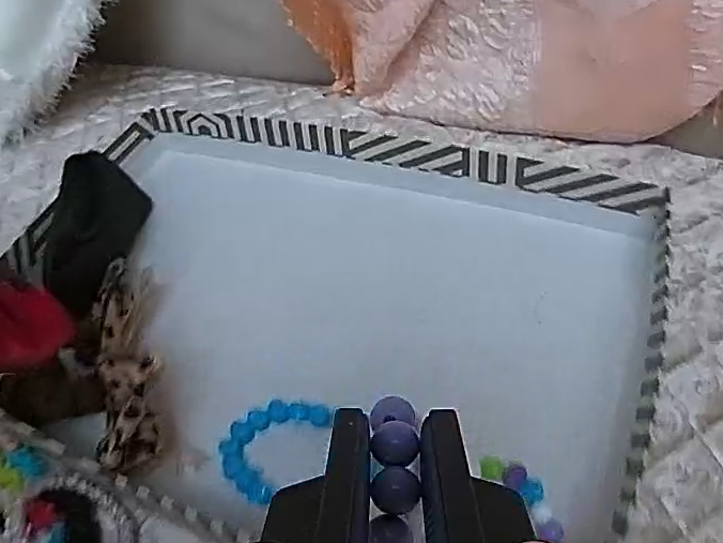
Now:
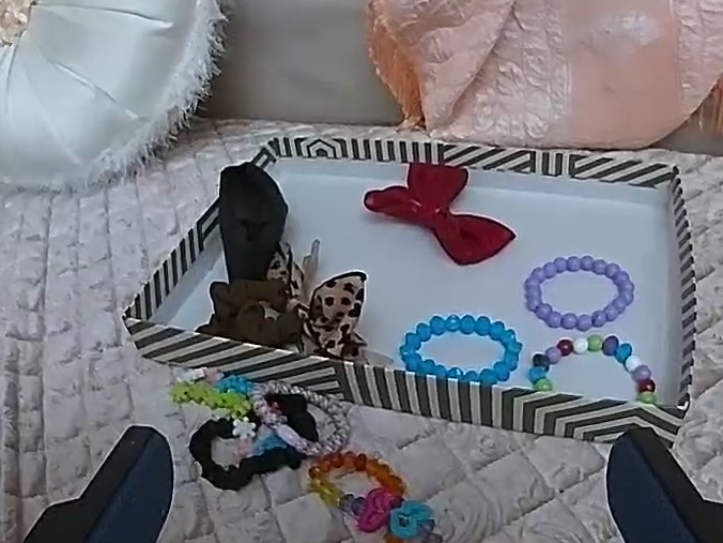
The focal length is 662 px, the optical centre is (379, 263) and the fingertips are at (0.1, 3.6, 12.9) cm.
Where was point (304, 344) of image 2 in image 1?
[102, 422]
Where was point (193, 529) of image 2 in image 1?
out of view
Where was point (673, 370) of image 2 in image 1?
[600, 524]
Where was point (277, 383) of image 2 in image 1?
[64, 472]
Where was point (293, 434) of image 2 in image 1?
out of view
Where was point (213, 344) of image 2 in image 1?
out of view
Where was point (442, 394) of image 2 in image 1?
[251, 526]
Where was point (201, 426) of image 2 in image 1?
out of view
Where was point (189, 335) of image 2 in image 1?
out of view
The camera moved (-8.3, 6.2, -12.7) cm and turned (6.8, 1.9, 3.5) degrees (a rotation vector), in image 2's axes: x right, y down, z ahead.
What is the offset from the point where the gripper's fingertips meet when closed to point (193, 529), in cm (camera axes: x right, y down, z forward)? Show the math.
Same point in image 1: out of view, so can't triangulate
Depth ≈ 30.2 cm
Right of the camera ≈ -9.3 cm
Down from the camera ≈ 13.3 cm
Offset = (right, down, depth) - fingertips = (-9.3, 13.3, 30.2) - (0.1, 3.6, 12.9) = (-9.4, 9.7, 17.3) cm
Is that point where the fingertips would close? no
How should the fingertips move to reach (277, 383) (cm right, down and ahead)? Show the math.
Same point in image 1: (64, 472)
Lens distortion: too large to triangulate
Depth ≈ 37.1 cm
Right of the camera ≈ -5.8 cm
Down from the camera ≈ 6.9 cm
Offset = (right, down, depth) - fingertips = (-5.8, 6.9, 37.1) - (0.1, 3.6, 12.9) = (-5.9, 3.3, 24.2) cm
Is that point where the fingertips would close? no
